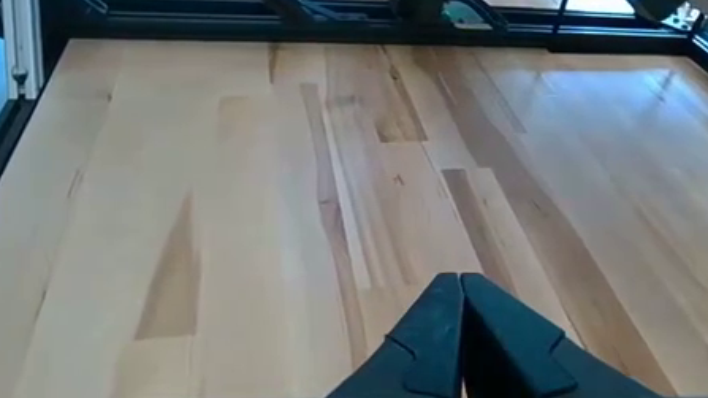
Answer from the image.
- Pixel (328, 80) is further than pixel (249, 305) by how much?
- Pixel (328, 80) is more remote from the camera than pixel (249, 305) by 206mm.
- Pixel (677, 138) is further than pixel (632, 292) by how much?
- Pixel (677, 138) is more remote from the camera than pixel (632, 292) by 150mm.
- how far away is pixel (173, 232) from the camera in this shot
- The scene depth at pixel (173, 232) is 357mm.
- What distance is pixel (89, 164) from the camera at?
- Relative to the camera, pixel (89, 164) sits at a depth of 405mm.
- How far away from the viewer does pixel (521, 235) sit?
- Seen from the camera, pixel (521, 235) lies at a depth of 372mm.
